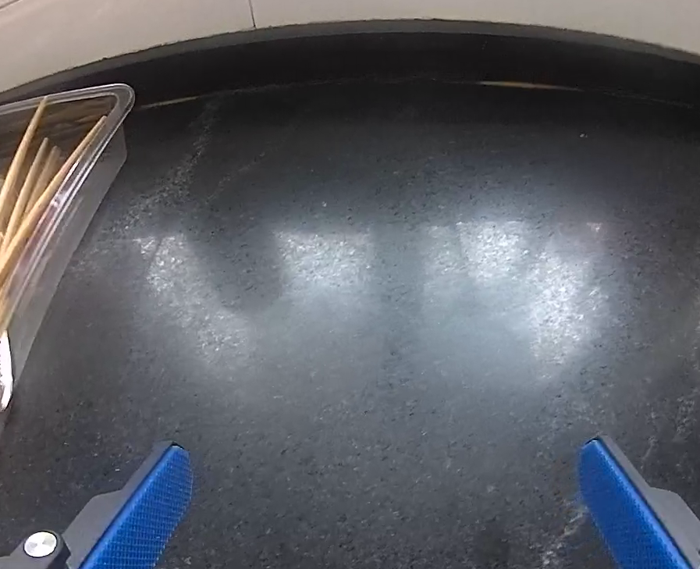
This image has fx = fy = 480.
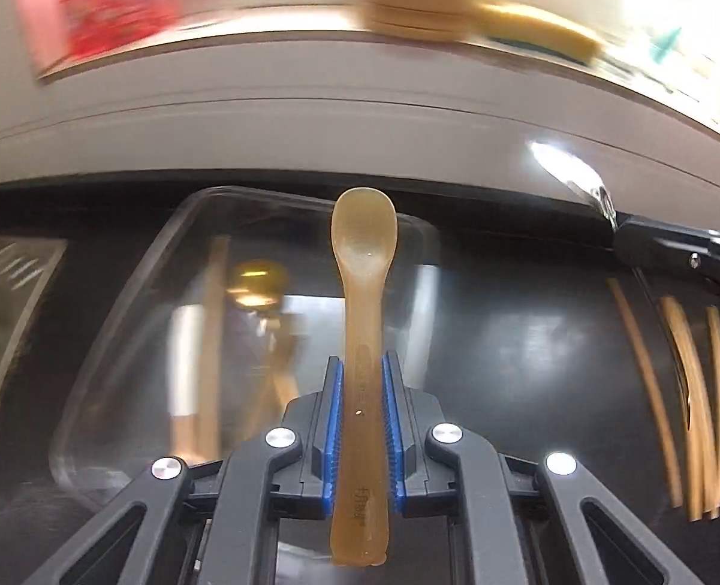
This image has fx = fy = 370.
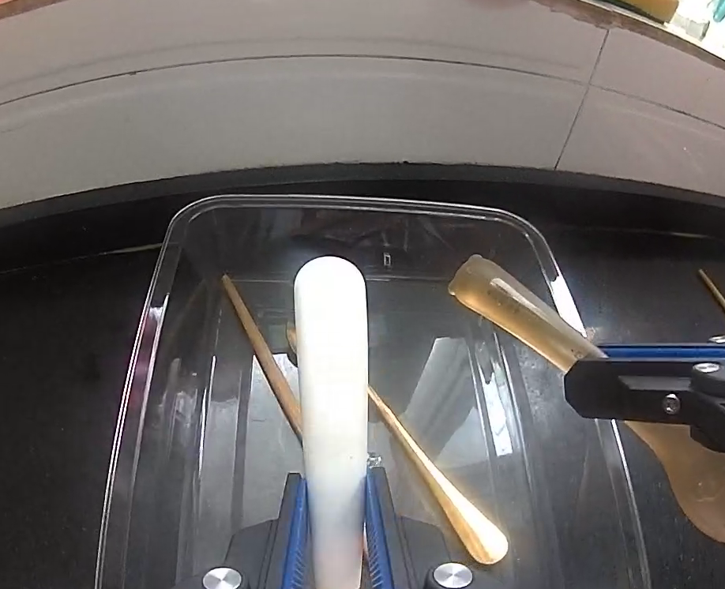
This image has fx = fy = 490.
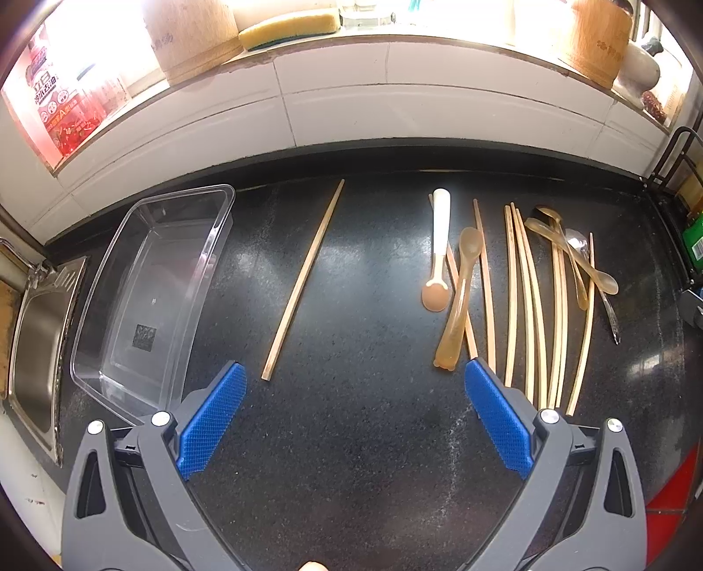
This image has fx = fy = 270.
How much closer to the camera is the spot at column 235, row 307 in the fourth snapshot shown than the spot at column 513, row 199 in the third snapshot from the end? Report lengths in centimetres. 6
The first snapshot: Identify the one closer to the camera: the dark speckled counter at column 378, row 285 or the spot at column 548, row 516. spot at column 548, row 516
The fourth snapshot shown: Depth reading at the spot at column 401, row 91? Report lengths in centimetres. 23
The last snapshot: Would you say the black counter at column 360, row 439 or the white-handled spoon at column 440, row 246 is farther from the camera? white-handled spoon
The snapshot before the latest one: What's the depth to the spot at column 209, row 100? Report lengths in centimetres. 25
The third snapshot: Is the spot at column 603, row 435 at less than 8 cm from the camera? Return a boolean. false
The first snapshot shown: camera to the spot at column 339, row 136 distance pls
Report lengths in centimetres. 28
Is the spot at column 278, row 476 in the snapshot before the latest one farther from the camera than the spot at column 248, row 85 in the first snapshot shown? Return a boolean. false
